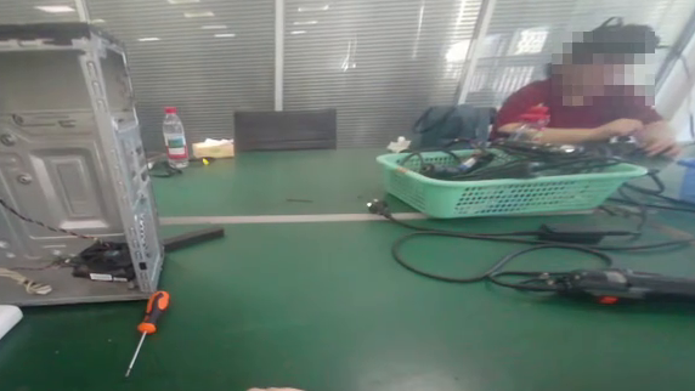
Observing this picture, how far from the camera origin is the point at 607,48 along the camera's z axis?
183.8 cm

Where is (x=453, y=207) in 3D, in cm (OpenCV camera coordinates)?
(17.8, 3.5, 78.7)

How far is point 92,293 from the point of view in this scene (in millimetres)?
417

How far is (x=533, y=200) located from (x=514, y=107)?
115.6 centimetres

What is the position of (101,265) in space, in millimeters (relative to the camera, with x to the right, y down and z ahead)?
(-313, 110, 428)

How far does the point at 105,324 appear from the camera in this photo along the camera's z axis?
0.356 m

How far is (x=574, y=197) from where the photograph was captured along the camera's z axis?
33.94 inches

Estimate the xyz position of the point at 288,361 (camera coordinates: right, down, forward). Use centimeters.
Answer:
(-5.1, 20.5, 33.0)

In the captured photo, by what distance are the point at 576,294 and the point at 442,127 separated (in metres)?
0.990

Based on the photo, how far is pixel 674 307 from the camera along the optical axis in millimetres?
509

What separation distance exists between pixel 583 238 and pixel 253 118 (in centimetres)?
150.8

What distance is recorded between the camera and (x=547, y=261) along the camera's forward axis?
2.072 ft

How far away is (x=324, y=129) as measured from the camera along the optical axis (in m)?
1.957

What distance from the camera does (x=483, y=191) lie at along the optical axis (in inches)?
30.62

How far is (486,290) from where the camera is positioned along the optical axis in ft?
1.729
